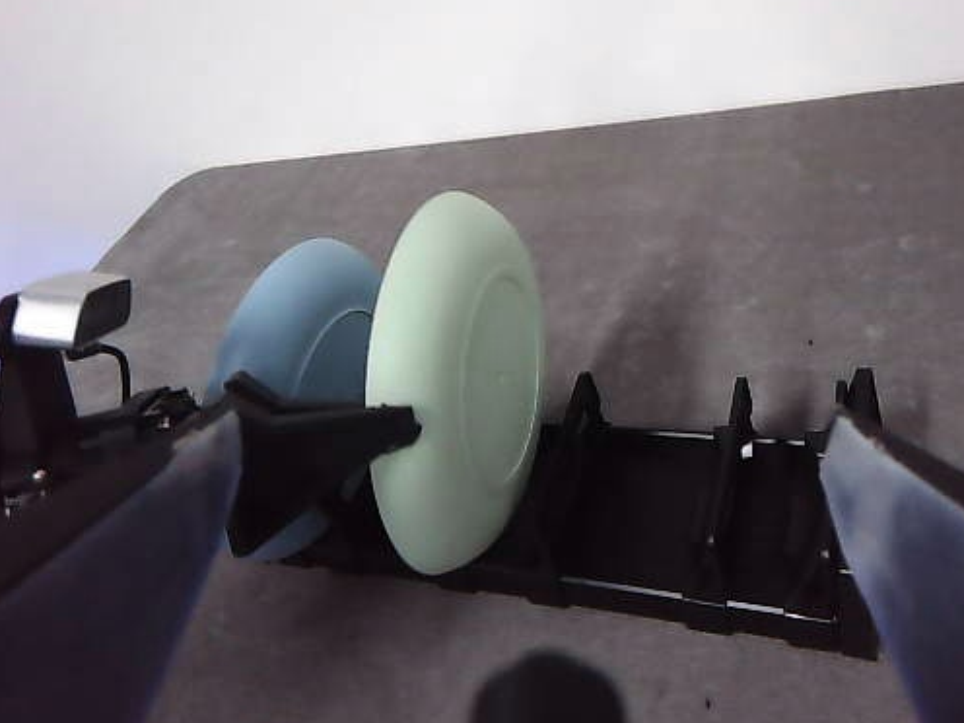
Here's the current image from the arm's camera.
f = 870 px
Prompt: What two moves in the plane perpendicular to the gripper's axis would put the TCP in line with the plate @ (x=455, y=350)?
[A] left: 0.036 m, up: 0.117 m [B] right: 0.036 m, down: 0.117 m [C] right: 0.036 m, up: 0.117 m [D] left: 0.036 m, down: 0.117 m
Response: D

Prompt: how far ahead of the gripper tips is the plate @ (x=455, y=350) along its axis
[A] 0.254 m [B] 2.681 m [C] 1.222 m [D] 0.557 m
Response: A

